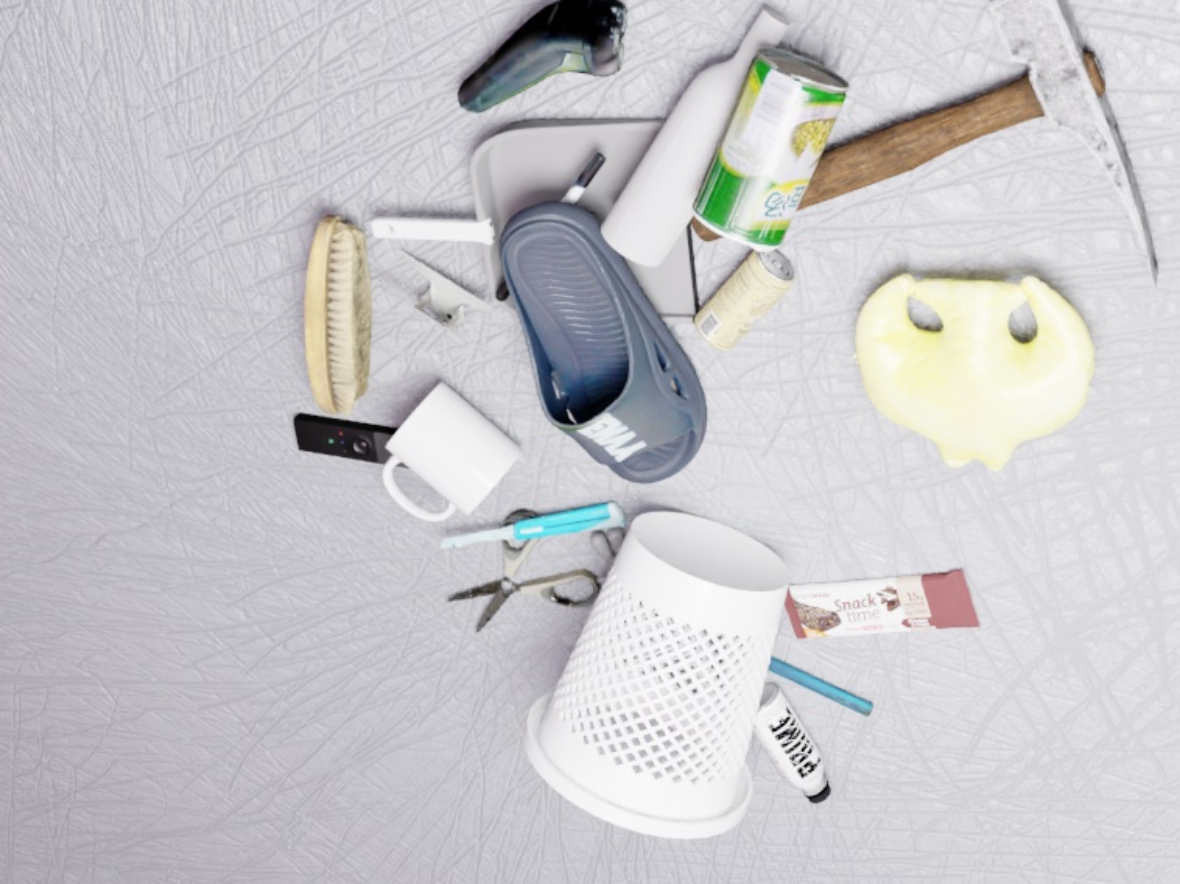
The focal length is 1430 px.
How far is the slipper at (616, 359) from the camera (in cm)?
109.2
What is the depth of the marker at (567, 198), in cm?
108.1
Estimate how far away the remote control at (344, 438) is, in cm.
128.7
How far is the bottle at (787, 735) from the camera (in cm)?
126.0
